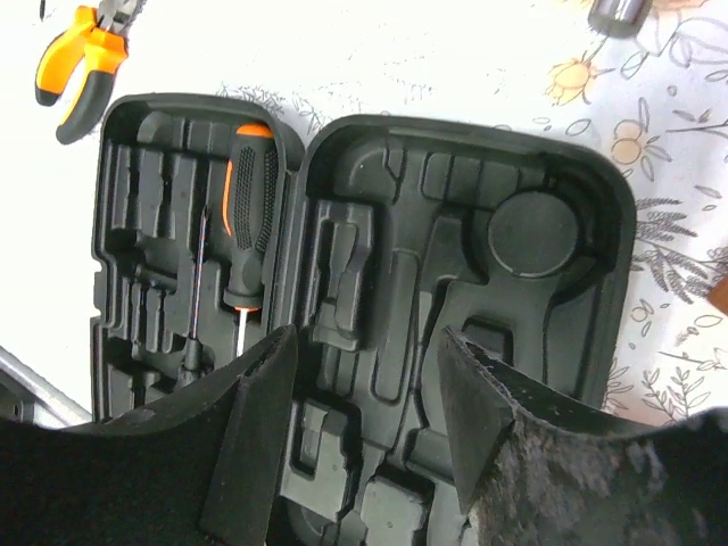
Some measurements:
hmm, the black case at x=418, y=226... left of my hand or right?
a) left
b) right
b)

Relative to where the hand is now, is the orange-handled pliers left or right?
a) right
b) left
b)

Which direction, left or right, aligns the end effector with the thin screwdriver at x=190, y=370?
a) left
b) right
a)

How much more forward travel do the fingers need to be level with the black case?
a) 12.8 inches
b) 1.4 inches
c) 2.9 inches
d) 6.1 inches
c)

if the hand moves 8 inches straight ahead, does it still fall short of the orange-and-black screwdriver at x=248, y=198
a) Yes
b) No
b)

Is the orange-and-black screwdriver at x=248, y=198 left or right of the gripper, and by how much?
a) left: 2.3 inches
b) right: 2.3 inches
a)

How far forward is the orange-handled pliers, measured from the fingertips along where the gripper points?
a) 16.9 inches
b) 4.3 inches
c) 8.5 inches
c)

